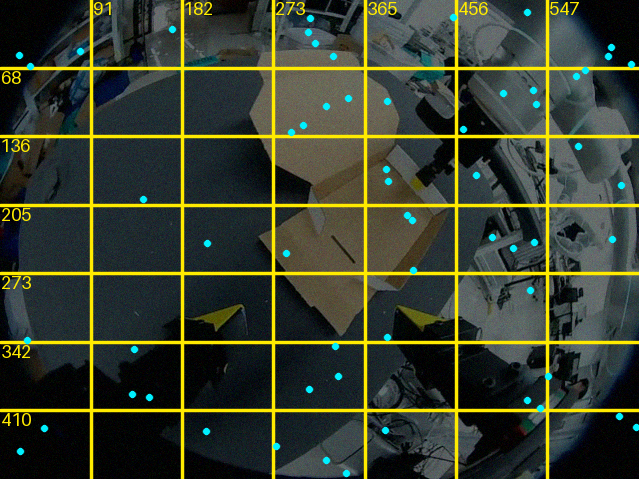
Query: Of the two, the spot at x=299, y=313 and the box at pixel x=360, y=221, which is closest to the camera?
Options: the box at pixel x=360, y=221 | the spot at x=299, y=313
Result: the spot at x=299, y=313
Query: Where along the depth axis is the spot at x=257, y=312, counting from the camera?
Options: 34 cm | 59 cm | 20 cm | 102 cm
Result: 20 cm
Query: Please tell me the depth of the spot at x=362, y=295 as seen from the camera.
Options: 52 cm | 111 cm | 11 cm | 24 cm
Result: 24 cm
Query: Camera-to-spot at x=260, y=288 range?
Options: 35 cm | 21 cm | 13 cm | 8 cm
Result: 21 cm
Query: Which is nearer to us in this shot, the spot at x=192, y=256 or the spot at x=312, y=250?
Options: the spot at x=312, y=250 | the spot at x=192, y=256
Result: the spot at x=192, y=256
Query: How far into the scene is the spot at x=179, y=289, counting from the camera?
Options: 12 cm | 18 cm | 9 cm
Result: 18 cm
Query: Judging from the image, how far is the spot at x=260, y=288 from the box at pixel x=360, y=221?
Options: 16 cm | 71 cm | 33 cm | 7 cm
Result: 16 cm
